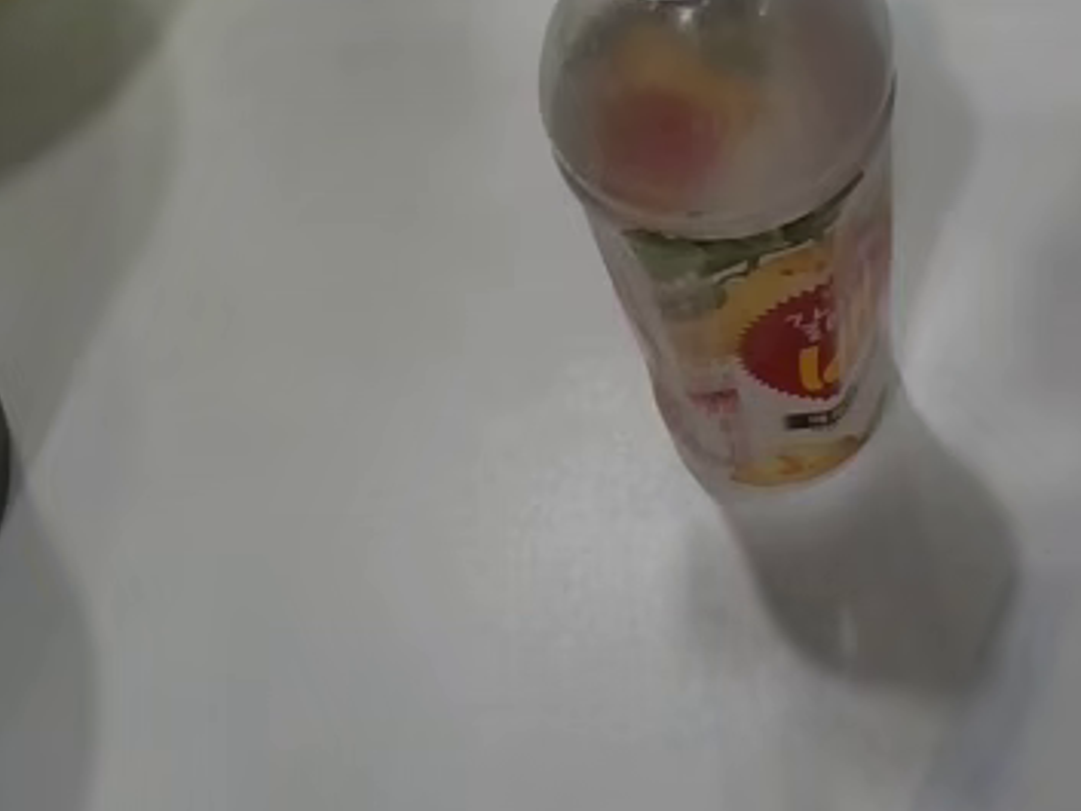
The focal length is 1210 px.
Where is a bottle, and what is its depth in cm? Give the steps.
Location: (721, 102)
Edge pixels: (543, 97), (892, 97)
Apparent size = 892 − 543 = 349 px
Real size ≈ 6.4 cm
Depth = focal length × real size ÷ apparent size = 1210 × 6.4 ÷ 349 = 22.2 cm
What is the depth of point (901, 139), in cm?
38.0
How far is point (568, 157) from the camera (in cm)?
22.7
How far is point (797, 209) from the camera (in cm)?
22.5
